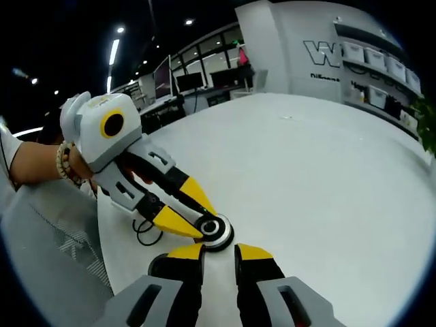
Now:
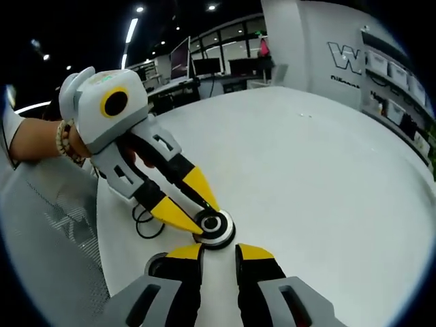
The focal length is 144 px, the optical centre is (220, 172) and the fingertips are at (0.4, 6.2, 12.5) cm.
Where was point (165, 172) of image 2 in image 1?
[163, 185]
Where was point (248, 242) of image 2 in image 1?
[246, 242]
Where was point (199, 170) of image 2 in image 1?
[194, 180]
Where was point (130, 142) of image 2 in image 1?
[127, 160]
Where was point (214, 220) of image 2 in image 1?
[213, 224]
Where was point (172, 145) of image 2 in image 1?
[167, 159]
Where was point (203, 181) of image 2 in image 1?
[199, 189]
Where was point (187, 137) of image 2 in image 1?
[179, 152]
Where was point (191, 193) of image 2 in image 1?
[188, 201]
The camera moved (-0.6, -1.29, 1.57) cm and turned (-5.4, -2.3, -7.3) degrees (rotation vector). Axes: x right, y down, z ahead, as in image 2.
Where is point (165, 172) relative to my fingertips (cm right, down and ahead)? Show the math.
Same point in image 1: (163, 185)
Lens distortion: small
Corrected for the turn = (163, 185) rotated by (5.4, 2.3, 7.3) degrees = (169, 164)
Disparity in y = 164 - 172 = -8 px, too small to triangulate
Estimated depth ~ 14.0 cm
Right of the camera ~ -5.5 cm
Down from the camera ~ 0.0 cm
From the fingertips = (right, down, depth) - fingertips = (-5.5, 0.0, 14.0) - (0.4, 6.2, 12.5) = (-5.9, -6.2, 1.5) cm
If I closed now, would that point be between the fingertips? no
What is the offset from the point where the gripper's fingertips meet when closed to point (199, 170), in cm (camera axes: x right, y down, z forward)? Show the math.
Same point in image 1: (194, 180)
Lens distortion: small
Corrected for the turn = (194, 180) rotated by (5.4, 2.3, 7.3) degrees = (200, 163)
Disparity in y = 163 - 170 = -7 px, too small to triangulate
Estimated depth ~ 14.1 cm
Right of the camera = (x - centre x) * depth / focal length = (199 - 220) * 14.1 / 144 = -2.1 cm
Down from the camera = (y - centre y) * depth / focal length = (170 - 172) * 14.1 / 144 = -0.2 cm
From the fingertips = (right, down, depth) - fingertips = (-2.1, -0.2, 14.1) - (0.4, 6.2, 12.5) = (-2.5, -6.4, 1.6) cm
If I closed now, would that point be between the fingertips? no
